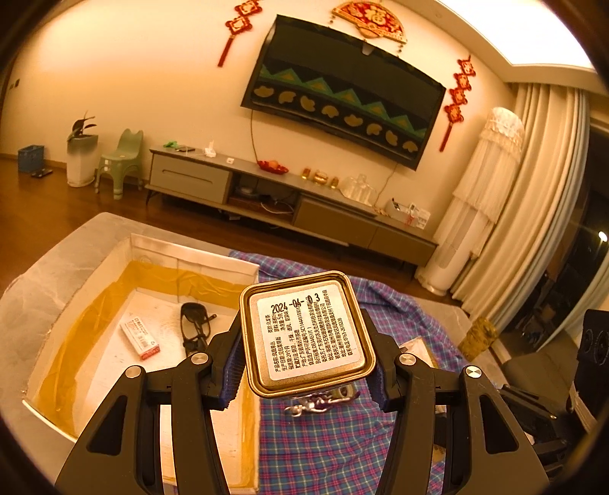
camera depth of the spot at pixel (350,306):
90mm
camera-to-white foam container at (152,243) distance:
309mm
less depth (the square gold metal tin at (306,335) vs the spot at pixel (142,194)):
The square gold metal tin at (306,335)
